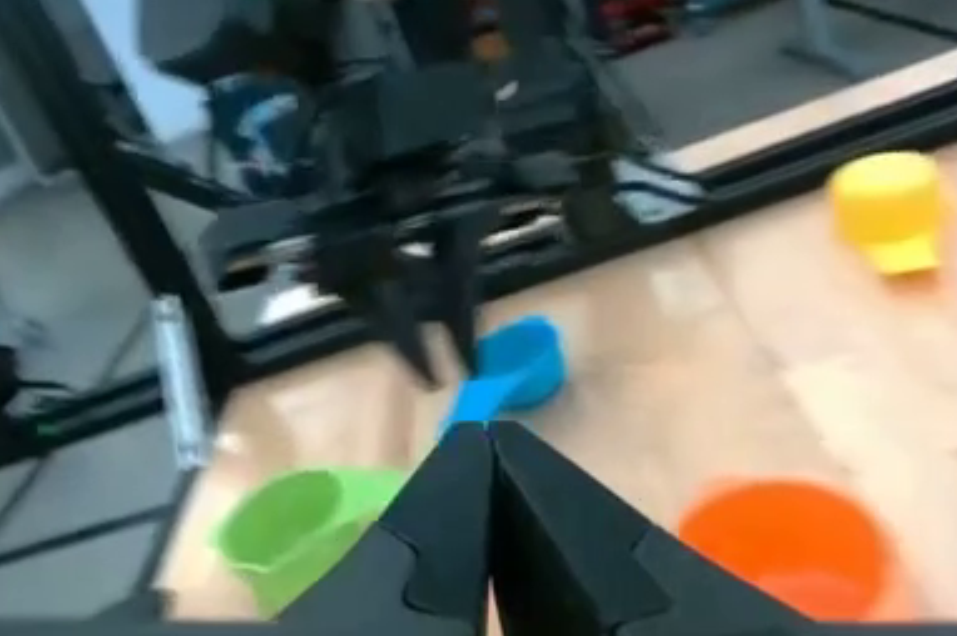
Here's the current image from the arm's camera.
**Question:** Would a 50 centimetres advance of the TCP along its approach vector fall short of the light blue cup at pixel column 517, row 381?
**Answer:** no

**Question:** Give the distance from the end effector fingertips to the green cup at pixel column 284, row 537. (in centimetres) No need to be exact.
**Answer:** 39

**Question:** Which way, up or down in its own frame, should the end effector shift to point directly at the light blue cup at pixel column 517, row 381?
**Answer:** down

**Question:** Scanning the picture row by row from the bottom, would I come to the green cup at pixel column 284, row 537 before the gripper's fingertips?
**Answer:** yes

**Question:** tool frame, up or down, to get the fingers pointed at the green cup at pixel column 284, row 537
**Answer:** down

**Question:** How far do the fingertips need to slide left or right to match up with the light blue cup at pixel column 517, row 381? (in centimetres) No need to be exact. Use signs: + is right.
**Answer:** 6

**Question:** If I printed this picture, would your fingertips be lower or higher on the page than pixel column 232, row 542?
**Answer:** higher

